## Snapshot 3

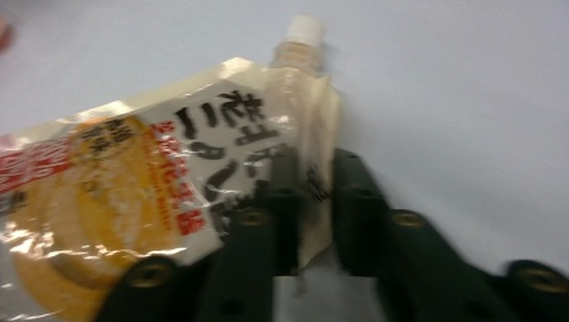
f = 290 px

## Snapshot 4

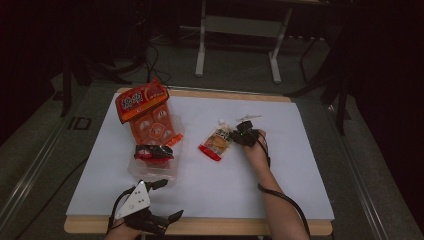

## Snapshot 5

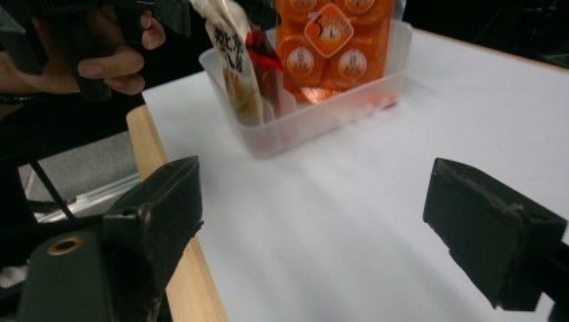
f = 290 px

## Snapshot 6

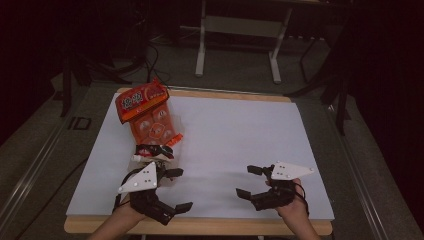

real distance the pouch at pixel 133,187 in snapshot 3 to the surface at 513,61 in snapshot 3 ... 17.1 centimeters
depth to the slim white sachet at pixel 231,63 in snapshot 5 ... 29.6 centimeters
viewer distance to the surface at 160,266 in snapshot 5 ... 6.7 centimeters
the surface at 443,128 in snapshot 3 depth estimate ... 12.1 centimeters
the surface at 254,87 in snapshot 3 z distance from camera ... 10.9 centimeters
